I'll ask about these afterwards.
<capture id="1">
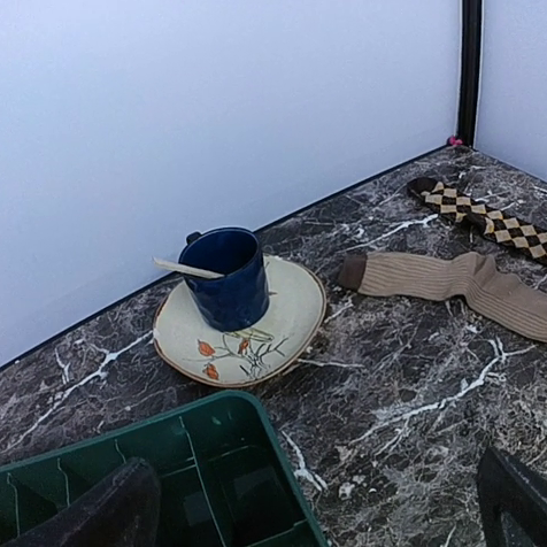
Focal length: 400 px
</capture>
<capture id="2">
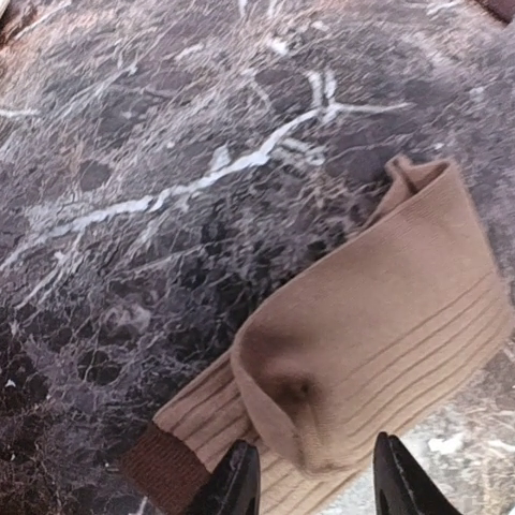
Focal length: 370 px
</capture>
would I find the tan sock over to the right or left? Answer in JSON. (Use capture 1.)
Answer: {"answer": "right"}
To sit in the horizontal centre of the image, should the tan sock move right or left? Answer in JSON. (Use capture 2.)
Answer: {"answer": "left"}
